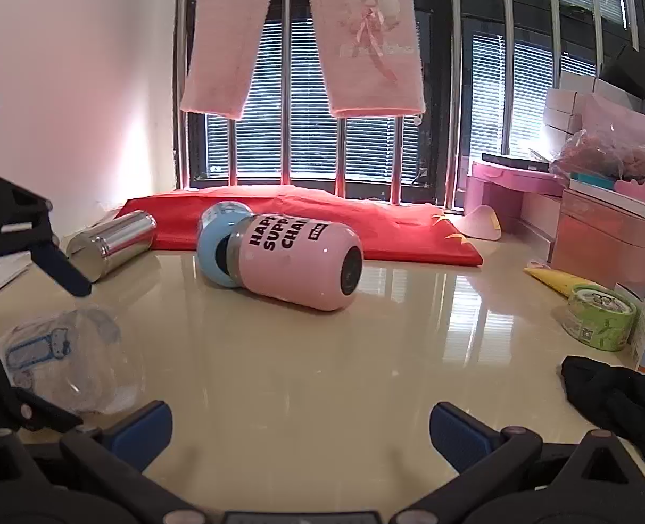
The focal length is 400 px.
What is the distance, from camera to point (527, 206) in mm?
692

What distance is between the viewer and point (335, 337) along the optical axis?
318 millimetres

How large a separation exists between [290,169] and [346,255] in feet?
2.12

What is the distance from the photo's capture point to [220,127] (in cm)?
95.8

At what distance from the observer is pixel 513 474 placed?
67 mm

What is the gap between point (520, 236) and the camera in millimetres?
692

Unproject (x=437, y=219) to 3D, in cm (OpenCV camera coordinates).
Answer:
(21.3, -8.1, 71.4)

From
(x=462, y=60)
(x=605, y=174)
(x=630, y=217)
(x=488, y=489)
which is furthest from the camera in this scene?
(x=462, y=60)

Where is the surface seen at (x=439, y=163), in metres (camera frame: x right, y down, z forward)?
(0.282, -0.243, 0.912)

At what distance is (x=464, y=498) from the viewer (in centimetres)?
5.8

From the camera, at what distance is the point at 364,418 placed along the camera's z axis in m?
0.22

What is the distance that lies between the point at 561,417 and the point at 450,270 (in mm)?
287

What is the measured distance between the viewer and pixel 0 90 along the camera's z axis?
17.31 inches

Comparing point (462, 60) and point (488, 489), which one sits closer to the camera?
point (488, 489)

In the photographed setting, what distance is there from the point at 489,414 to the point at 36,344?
27.0cm

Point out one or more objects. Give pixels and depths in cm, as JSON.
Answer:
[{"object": "red cloth", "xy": [407, 233], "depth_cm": 64.6}, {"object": "steel cup", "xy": [115, 243], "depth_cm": 44.5}, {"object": "pink cup", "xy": [301, 267], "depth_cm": 33.3}, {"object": "blue cup", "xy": [216, 251], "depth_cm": 38.2}]

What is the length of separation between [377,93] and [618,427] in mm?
704
